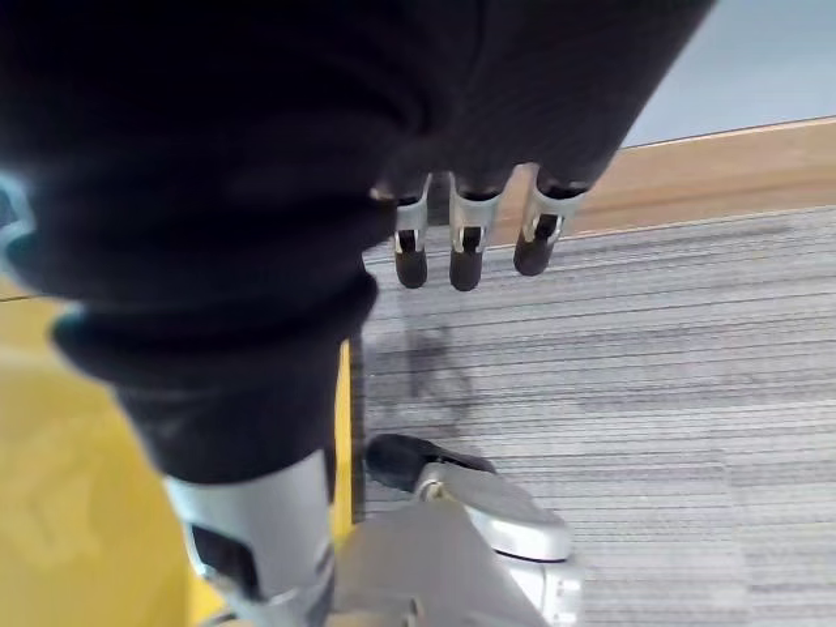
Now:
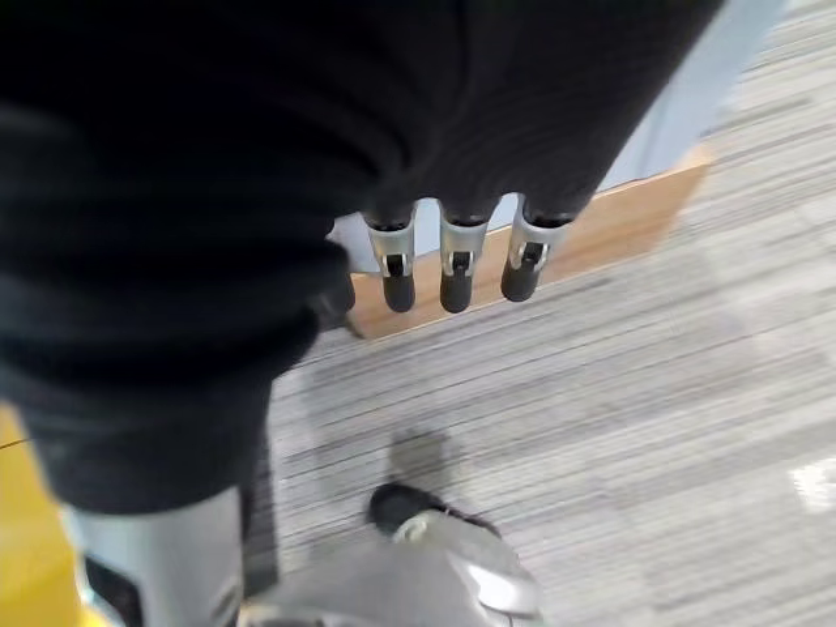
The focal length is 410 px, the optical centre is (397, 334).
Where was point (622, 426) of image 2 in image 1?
[761, 400]
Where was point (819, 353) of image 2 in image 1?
out of view
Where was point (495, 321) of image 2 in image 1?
[636, 256]
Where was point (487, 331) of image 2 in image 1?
[624, 265]
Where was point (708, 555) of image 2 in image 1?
[818, 549]
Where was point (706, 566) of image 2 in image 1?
[812, 558]
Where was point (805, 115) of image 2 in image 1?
out of view
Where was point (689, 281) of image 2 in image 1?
out of view
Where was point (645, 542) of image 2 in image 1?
[754, 523]
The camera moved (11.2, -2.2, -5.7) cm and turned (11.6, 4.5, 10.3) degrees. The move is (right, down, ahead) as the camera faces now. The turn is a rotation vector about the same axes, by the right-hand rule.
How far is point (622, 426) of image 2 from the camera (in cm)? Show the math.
Match in image 1: (761, 400)
Lens distortion: small
Without the rotation = (761, 400) rotated by (-11.6, -4.5, -10.3) degrees = (732, 418)
Shift in x = 732 − 622 = 110 px
Pixels from centre = 732 − 397 = 335 px
Depth = (focal length × move right − pixels from centre × move ahead) ÷ shift = (410 × 11.2 − 335 × (-5.7)) ÷ 110 = (4592 − (-1909.5)) ÷ 110 = 6501.5 ÷ 110 = 59.1 cm
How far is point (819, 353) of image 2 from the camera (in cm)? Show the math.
Match in image 1: out of view, so can't triangulate
Estimated depth ≈ 57.1 cm
